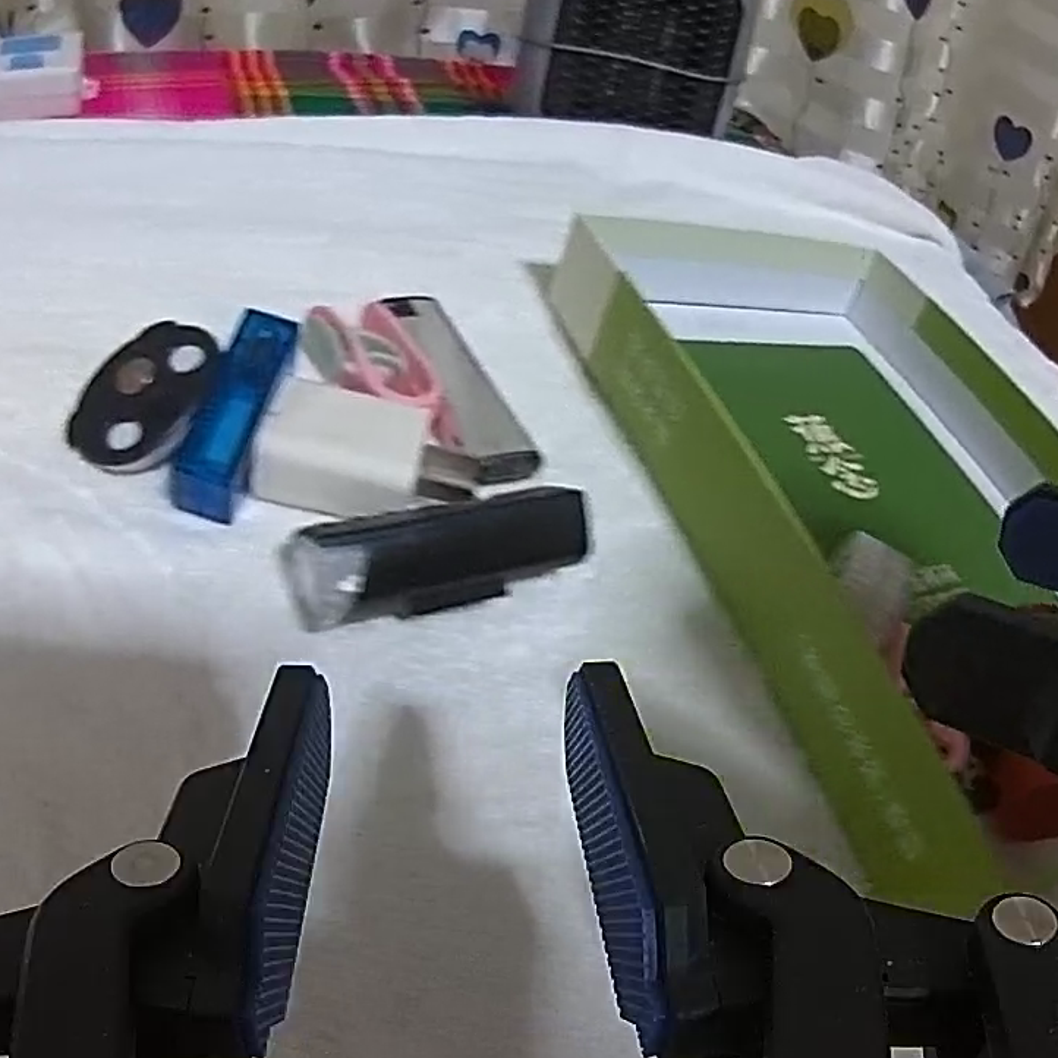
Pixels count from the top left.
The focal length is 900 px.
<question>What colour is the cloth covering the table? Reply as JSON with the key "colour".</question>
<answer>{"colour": "white"}</answer>
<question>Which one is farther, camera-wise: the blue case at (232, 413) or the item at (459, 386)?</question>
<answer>the item at (459, 386)</answer>
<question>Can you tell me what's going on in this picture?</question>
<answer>An open black gripper hovers over a white-covered table with a cluster of small objects on the left and an open green box on the right.</answer>
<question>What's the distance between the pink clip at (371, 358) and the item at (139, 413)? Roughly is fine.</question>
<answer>7 cm</answer>
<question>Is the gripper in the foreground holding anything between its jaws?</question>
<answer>No, the space between its jaws is empty.</answer>
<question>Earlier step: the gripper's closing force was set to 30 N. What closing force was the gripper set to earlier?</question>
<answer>It was set to 30 N.</answer>
